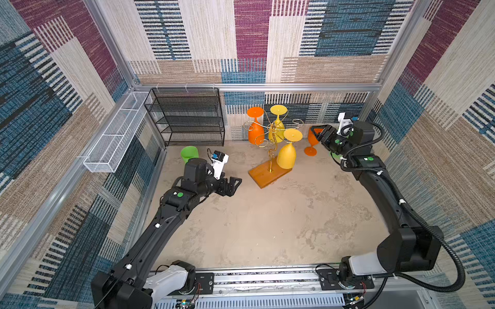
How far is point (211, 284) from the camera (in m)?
0.737
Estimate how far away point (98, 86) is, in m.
0.745
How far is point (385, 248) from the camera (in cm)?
46.9
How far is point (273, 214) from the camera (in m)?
0.934
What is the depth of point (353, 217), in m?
0.926
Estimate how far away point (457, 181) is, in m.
0.631
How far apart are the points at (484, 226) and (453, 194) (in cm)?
11.3
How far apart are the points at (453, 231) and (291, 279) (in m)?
0.572
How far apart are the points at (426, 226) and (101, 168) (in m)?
0.926
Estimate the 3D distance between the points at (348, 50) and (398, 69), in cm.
24.6
